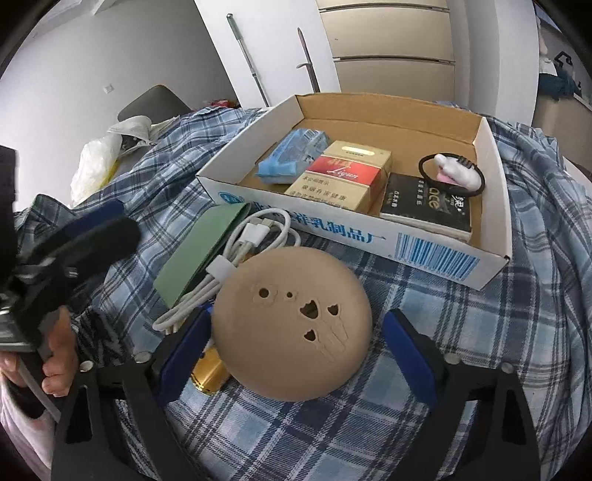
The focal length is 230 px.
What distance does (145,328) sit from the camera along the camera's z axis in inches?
6.17

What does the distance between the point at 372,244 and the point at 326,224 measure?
3.2 cm

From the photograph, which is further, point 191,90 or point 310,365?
point 191,90

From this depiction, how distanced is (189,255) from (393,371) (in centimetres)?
15.4

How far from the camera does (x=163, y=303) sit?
0.17 meters

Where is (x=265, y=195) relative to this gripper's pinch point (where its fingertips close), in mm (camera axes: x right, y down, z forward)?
(-21, -72, 22)

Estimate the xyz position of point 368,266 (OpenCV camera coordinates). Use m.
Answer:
(0.047, 0.012, 0.141)

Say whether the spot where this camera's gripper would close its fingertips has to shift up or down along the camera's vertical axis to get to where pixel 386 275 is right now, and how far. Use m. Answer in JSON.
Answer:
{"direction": "up", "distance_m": 0.019}

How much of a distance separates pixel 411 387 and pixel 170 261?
0.18 meters

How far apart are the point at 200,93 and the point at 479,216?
3352mm

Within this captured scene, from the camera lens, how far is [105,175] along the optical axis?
0.30 meters

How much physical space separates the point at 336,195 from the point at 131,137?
0.50m

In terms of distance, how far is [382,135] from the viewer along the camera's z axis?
0.22m

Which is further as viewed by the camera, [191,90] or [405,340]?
[191,90]

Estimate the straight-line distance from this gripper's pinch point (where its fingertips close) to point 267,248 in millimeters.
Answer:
40

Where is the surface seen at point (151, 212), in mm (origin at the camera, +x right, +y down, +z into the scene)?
(-179, -44, 242)

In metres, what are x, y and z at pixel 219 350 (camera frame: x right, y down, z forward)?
(-0.036, 0.049, 0.096)

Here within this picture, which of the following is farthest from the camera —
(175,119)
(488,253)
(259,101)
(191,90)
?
(191,90)

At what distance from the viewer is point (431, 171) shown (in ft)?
0.56

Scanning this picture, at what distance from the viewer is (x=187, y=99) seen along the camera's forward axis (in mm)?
2257

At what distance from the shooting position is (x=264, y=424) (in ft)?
0.33

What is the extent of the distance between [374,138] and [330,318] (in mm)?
203

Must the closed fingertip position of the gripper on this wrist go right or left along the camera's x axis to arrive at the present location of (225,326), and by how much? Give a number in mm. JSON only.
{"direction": "left", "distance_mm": 33}

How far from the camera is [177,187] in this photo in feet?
0.88

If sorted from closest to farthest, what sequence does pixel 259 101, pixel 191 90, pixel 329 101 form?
pixel 329 101, pixel 259 101, pixel 191 90

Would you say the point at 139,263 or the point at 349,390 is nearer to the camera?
the point at 349,390

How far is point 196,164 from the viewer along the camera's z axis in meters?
0.27
